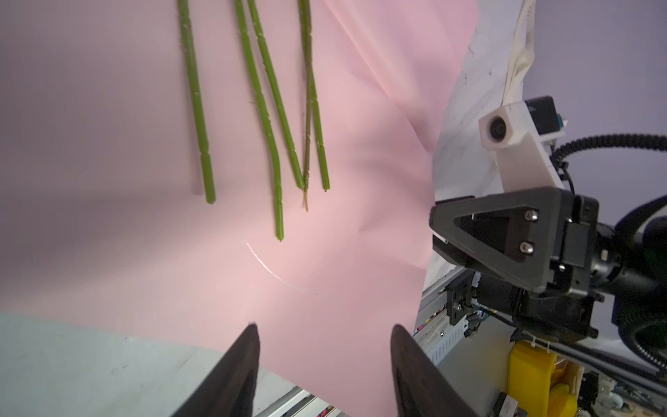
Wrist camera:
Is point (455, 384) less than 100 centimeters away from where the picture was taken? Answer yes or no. Yes.
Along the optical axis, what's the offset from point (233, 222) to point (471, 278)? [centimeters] 25.4
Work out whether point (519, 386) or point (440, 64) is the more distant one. point (519, 386)
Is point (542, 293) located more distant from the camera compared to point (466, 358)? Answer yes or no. No.
